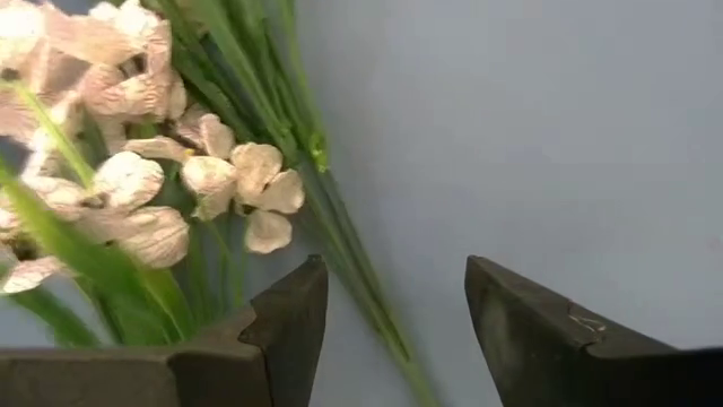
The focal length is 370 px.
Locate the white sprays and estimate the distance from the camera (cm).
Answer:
(209, 181), 10.8 cm

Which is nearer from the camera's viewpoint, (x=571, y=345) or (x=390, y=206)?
(x=571, y=345)

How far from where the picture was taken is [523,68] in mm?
123

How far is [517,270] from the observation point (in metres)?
0.131

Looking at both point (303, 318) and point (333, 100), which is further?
point (333, 100)

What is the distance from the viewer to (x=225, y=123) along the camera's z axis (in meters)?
0.120

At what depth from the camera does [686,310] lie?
0.133m

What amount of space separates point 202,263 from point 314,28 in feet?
0.296

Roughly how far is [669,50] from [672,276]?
0.079 meters

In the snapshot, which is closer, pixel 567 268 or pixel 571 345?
pixel 571 345

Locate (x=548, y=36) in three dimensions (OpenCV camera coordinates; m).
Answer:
(0.062, -0.057, 0.122)

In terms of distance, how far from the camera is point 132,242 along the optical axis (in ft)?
0.334

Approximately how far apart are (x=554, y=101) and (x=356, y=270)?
0.090 m

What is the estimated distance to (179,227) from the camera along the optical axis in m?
0.106

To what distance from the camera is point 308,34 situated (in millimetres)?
122

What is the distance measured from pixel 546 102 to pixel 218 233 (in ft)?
0.401

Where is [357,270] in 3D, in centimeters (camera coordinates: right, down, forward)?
(-0.3, 2.3, 13.1)

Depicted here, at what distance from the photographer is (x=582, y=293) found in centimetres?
13.2
